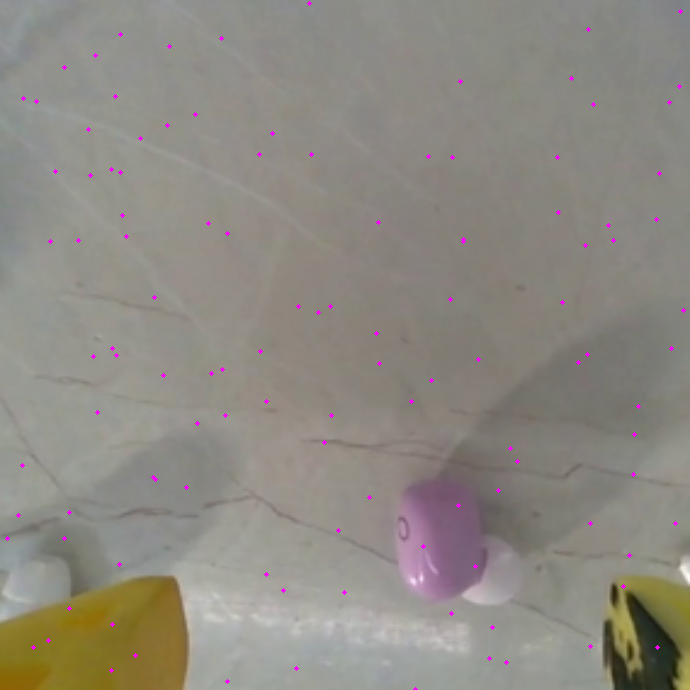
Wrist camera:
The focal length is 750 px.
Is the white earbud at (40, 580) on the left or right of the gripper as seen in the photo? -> left
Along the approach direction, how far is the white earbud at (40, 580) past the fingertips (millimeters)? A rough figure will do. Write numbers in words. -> thirty-seven millimetres
